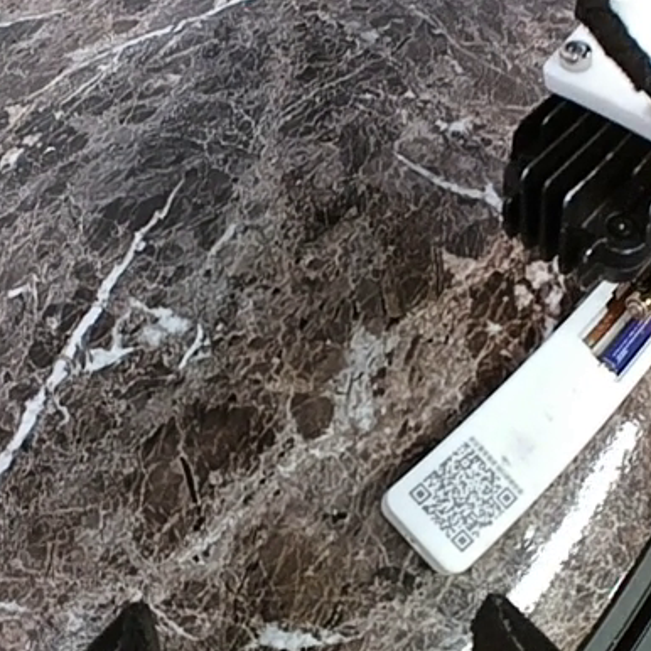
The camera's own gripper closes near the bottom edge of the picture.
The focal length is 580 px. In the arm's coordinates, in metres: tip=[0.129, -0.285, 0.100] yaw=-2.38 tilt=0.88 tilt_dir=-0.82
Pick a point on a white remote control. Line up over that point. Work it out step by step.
White remote control: pixel (489, 471)
Where the gripper would land: (314, 611)
Error right in the picture ≈ 0.055 m
Error up in the picture ≈ 0.042 m
Picture right, in the arm's axes = (cos(yaw), sin(yaw)) = (cos(-2.38), sin(-2.38)) = (-0.724, -0.690)
Picture up, in the arm's axes = (-sin(yaw), cos(yaw)) = (0.690, -0.724)
Move = error right × picture right + error up × picture up = 0.055 × (-0.724, -0.690) + 0.042 × (0.690, -0.724) = (-0.011, -0.068) m
Target = tip + move = (0.129, -0.285) + (-0.011, -0.068) = (0.118, -0.353) m
Distance to move = √((-0.011)² + (-0.068)²) = 0.069 m
Lined up to begin with (within 0.02 m)? 0.069 ≥ 0.02, so no
